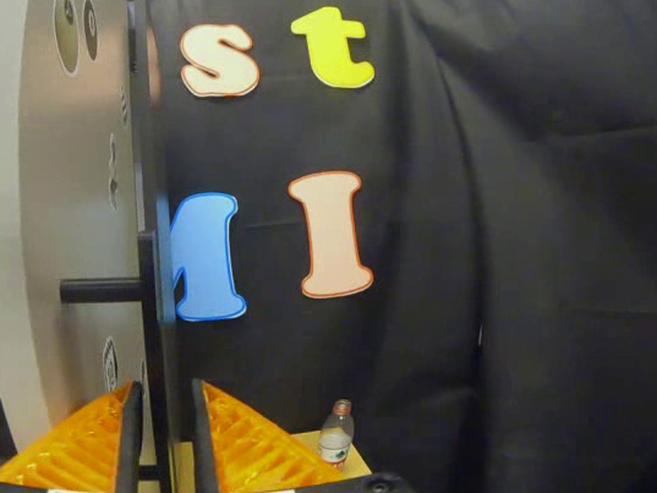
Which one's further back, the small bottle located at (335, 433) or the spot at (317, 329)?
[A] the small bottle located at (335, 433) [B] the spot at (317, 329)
B

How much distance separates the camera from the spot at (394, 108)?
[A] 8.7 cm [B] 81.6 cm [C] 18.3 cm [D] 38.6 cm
B

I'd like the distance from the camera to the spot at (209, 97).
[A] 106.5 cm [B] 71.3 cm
B

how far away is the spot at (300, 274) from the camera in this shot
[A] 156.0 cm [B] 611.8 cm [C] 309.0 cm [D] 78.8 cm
D

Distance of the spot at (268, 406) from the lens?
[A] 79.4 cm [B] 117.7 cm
A

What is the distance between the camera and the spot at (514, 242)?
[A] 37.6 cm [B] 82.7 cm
B

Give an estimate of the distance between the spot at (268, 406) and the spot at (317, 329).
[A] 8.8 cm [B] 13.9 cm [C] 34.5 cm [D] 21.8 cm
D

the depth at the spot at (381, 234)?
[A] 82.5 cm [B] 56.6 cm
A

